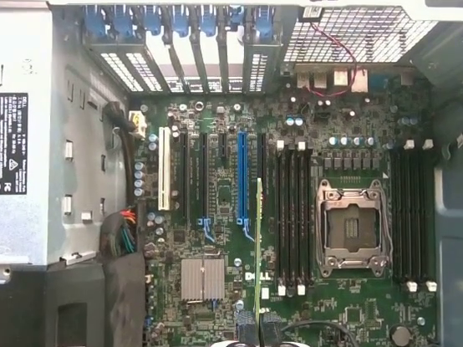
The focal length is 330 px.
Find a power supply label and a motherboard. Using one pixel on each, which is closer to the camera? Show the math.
Power supply label: pixel (2, 112), depth ≈ 20.4 cm
Motherboard: pixel (339, 253), depth ≈ 34.2 cm
Compare the depths: 20.4 < 34.2
Closer to the camera: power supply label
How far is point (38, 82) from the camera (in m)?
0.21
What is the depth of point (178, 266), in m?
0.34
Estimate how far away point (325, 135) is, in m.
0.35
